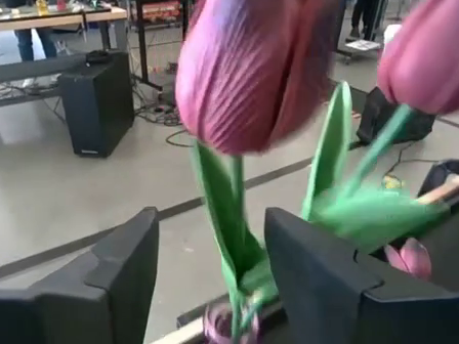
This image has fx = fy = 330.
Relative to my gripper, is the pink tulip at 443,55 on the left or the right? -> right
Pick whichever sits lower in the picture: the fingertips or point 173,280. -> point 173,280
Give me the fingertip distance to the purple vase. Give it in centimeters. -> around 11.9 centimetres
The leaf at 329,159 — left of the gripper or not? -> no
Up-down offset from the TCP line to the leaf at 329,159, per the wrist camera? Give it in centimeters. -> up by 0.4 centimetres
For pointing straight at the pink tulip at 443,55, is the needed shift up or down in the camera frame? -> up
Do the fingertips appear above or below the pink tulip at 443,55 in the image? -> below
